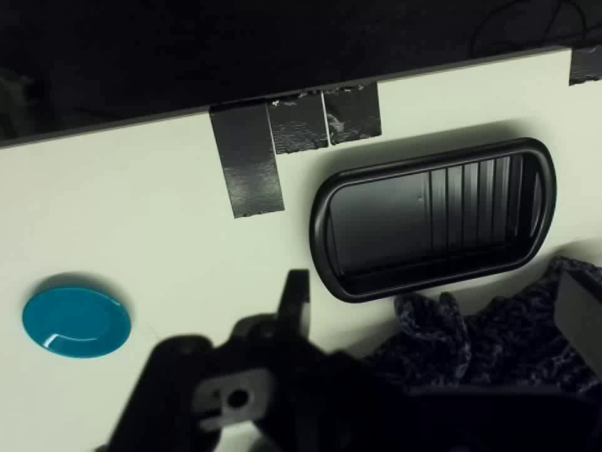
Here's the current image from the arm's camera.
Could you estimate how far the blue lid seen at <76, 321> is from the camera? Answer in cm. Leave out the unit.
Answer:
49.4
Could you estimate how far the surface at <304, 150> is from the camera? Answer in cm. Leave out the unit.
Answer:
43.6
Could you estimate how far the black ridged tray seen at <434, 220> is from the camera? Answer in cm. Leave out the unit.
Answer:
47.9
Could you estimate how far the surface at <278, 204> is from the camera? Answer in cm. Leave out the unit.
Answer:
46.0
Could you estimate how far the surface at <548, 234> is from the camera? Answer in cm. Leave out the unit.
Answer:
50.9
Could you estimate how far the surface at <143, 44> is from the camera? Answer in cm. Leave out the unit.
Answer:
102.8
